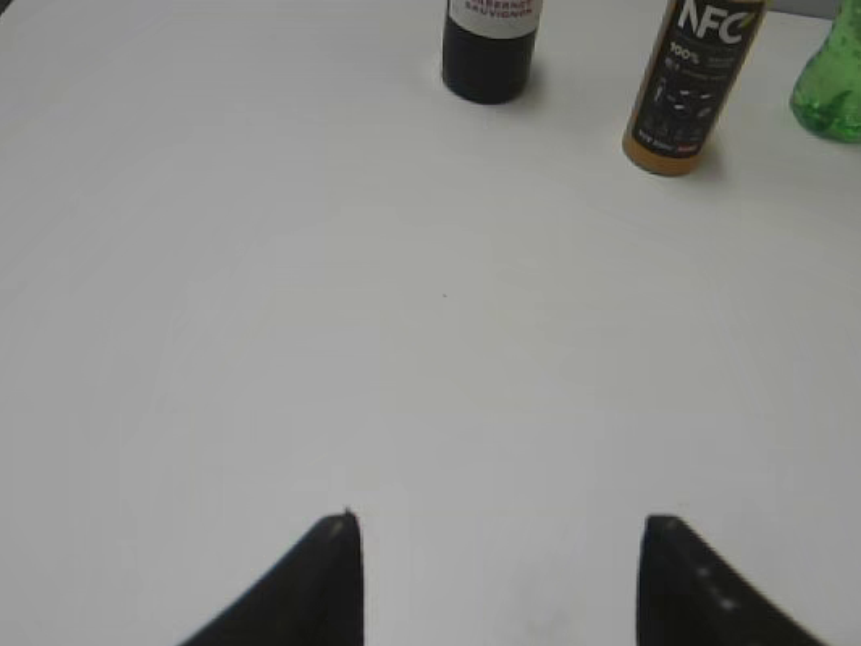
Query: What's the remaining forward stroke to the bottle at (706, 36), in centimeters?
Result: Roughly 37.2 centimeters.
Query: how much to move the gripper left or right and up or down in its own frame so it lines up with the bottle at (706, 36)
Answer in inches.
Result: 4.5 inches right, then 3.5 inches up.
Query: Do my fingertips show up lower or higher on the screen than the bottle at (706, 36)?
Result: Lower.
